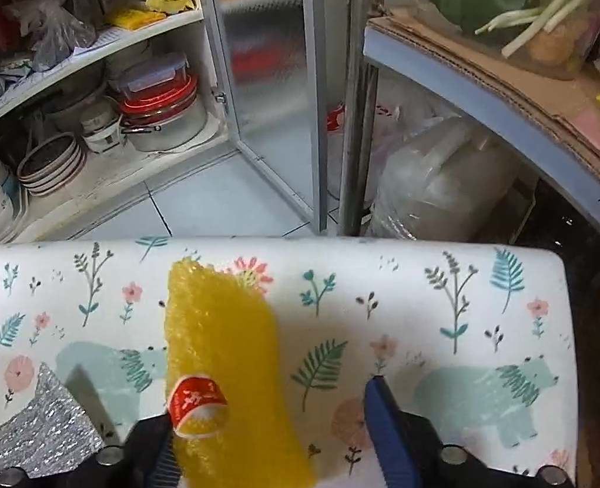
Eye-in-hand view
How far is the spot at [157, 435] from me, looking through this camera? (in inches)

Approx. 3 inches.

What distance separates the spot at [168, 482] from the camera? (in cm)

Approx. 8 centimetres.

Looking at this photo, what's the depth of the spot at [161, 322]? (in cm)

Approx. 15 centimetres.

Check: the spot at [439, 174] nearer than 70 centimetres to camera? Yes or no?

Yes.

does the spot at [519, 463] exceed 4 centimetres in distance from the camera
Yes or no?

Yes.

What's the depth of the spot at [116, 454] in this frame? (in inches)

Approx. 3 inches.

